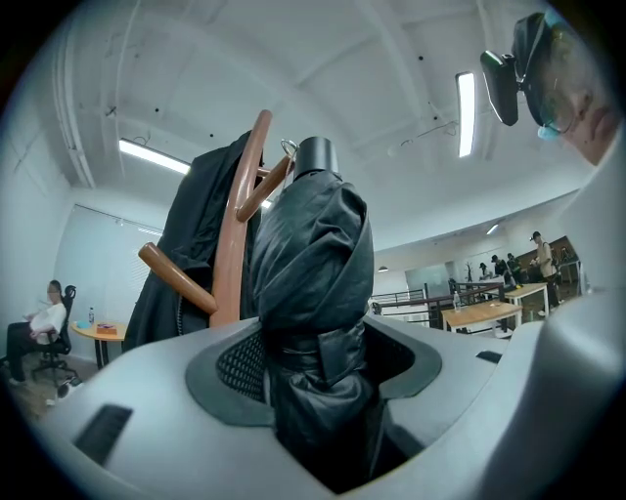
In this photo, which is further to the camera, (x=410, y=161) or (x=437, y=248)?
(x=437, y=248)

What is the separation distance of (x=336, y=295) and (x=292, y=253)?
0.038 m

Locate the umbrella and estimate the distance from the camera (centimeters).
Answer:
(313, 283), 8.7 centimeters

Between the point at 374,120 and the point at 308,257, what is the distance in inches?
120.06

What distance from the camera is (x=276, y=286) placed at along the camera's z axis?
0.286 feet

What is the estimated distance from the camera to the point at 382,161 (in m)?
2.759

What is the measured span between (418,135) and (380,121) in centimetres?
81.5

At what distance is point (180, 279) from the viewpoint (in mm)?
108

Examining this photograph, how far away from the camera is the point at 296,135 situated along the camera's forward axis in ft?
7.254

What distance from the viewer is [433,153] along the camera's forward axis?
2.278 meters

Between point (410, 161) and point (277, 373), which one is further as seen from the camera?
point (410, 161)

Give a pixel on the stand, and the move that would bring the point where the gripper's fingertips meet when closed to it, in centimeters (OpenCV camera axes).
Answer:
(234, 243), offset (-10.3, -5.8, 5.3)

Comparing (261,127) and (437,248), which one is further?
(437,248)

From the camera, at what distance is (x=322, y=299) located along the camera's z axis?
0.282ft

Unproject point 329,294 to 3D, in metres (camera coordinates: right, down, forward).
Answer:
(0.009, 0.028, 0.086)

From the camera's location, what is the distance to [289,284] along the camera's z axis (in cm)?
8.5

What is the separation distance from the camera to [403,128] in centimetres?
198.2

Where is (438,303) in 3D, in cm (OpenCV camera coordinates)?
(235.5, 105.3, 221.6)

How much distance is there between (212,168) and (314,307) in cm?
29.8
